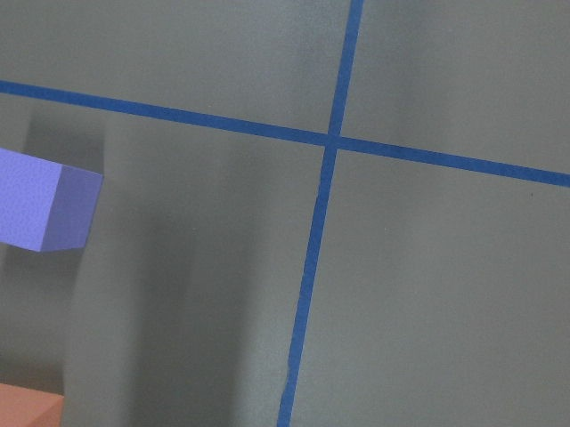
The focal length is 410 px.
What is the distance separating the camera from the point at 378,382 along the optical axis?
1.076 ft

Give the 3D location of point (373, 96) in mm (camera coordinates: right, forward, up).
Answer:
(72, 333, 94)

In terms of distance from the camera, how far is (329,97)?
0.333 meters

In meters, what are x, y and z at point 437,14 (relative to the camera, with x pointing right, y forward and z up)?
(0.124, 0.334, 0.161)

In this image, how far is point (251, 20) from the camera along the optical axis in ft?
1.100

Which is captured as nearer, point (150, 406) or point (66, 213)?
point (66, 213)

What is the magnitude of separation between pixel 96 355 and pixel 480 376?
0.308 metres

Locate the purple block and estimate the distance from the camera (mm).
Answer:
(45,209), 272 mm

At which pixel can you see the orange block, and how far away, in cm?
(28, 409), 29.9 cm

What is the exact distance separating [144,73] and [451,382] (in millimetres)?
351

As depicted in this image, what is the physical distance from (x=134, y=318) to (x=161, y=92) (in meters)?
0.185

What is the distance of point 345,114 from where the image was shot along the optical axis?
33.3cm

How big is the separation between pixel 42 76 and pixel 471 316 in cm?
39.9

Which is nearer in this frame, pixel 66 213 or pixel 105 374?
pixel 66 213

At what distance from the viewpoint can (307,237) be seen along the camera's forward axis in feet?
1.086

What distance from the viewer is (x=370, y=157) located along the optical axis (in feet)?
1.090

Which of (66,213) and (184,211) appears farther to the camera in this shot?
(184,211)

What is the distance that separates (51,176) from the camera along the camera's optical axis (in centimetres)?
27.3

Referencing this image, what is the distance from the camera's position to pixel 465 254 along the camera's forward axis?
33.0 centimetres
